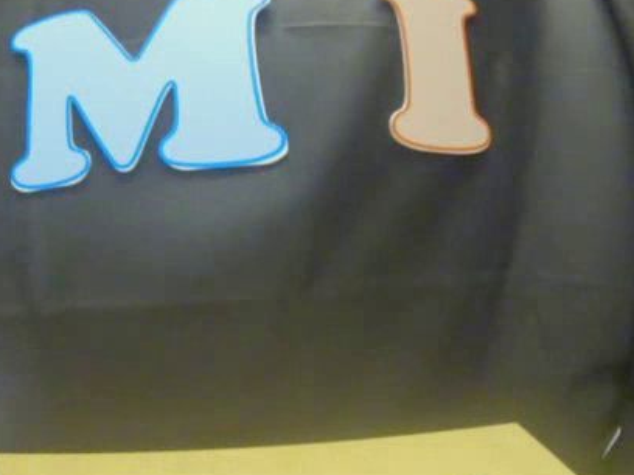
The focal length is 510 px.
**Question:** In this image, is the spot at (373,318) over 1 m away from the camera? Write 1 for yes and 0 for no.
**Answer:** 0

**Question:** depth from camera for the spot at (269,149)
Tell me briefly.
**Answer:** The camera sees the spot at (269,149) at a depth of 0.628 m.

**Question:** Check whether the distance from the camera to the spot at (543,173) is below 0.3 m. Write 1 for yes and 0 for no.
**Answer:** 0

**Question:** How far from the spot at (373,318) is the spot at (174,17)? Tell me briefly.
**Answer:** The estimated distance from the spot at (373,318) to the spot at (174,17) is 0.544 m.

